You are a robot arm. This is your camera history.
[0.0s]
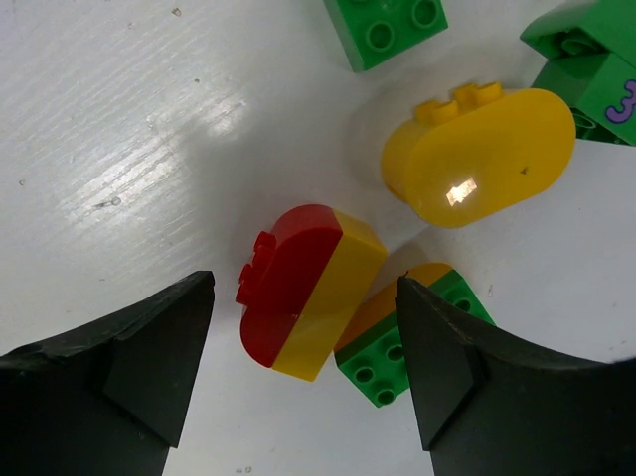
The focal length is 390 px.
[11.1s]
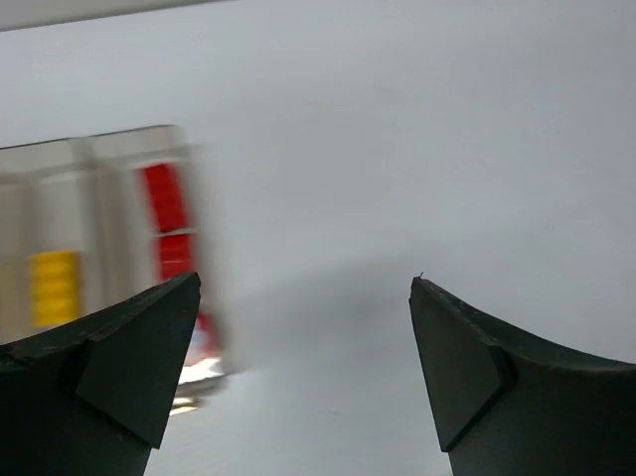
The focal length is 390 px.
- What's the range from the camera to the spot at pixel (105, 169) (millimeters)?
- 381 millimetres
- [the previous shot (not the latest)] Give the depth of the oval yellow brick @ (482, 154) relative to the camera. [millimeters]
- 133 millimetres
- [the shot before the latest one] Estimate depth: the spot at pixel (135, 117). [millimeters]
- 146 millimetres
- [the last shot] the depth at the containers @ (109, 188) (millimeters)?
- 379 millimetres
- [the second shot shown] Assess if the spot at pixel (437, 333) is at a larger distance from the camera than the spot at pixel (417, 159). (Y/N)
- N
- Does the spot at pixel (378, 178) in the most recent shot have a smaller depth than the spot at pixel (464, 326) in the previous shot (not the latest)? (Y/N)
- N
